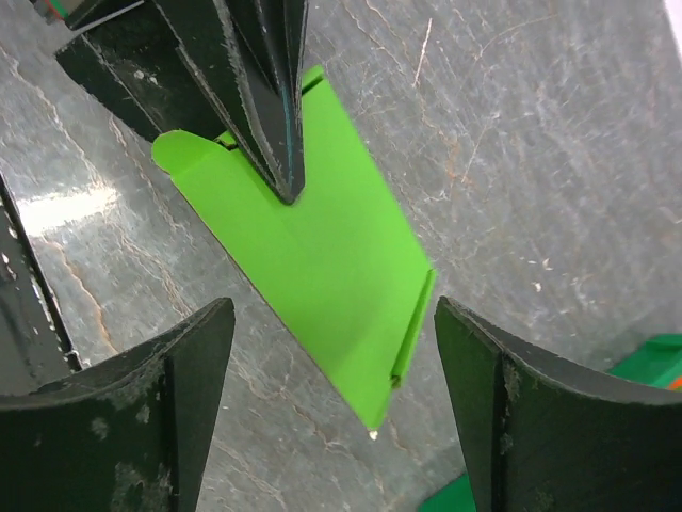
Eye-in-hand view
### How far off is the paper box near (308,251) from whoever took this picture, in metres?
0.163 m

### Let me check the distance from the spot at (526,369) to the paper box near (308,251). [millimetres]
97 mm

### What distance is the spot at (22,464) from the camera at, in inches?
2.1 in

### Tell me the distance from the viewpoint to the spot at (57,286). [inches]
9.1 in

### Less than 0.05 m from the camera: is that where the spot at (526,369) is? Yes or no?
no

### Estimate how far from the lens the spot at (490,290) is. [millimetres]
358 mm

